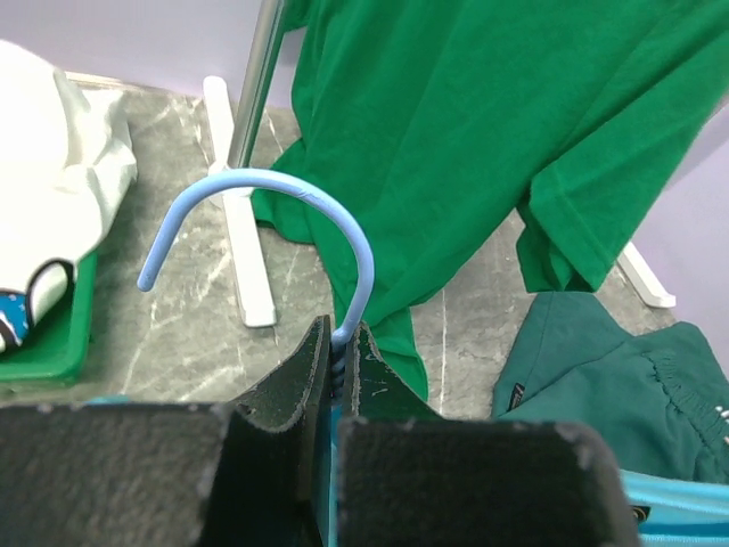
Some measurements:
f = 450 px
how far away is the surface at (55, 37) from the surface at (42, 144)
about 0.255 m

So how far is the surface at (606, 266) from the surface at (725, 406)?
about 0.445 m

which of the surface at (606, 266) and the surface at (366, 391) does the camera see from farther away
the surface at (606, 266)

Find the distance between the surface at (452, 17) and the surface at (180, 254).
about 0.331 m

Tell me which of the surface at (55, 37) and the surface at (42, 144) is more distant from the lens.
the surface at (55, 37)

